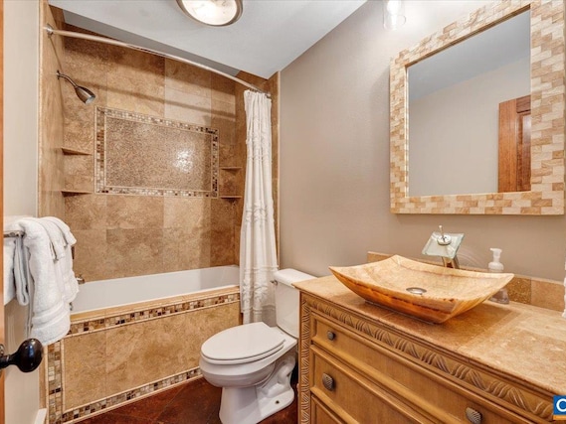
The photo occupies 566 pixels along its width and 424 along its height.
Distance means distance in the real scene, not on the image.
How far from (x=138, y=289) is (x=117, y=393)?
0.89 metres

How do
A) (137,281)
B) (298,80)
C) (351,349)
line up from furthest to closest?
(137,281) > (298,80) > (351,349)

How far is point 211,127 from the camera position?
108 inches

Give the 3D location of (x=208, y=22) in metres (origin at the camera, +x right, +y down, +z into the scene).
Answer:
(-0.45, -1.15, 1.60)

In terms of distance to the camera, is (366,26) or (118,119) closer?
(366,26)

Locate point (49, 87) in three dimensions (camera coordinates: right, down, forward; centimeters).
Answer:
(-138, -73, 160)

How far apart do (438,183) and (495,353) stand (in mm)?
763

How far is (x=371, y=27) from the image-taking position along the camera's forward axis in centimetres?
145

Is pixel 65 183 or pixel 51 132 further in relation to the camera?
pixel 65 183

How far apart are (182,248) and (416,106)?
2305 millimetres

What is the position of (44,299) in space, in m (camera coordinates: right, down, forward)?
(-0.75, 0.27, 0.85)

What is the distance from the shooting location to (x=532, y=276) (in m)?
0.91

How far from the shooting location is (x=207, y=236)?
2744 millimetres

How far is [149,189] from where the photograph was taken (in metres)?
2.45

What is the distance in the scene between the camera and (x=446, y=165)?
1146 millimetres

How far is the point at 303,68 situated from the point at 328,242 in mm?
1319

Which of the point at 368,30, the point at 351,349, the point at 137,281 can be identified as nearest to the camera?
the point at 351,349

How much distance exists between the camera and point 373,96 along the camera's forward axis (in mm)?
1440

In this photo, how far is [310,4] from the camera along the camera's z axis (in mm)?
1501

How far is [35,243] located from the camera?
0.85 metres

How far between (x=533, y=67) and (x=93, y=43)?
2927 millimetres

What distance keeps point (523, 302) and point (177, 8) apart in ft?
7.29

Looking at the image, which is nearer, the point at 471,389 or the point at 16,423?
the point at 471,389
